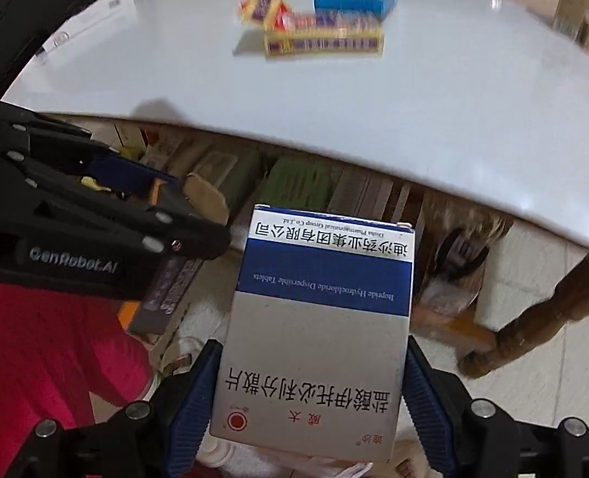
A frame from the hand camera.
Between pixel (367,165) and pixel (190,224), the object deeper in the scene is pixel (367,165).
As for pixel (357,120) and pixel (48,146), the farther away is pixel (357,120).
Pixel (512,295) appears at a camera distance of 63.4cm.
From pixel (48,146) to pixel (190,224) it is 8.1cm.
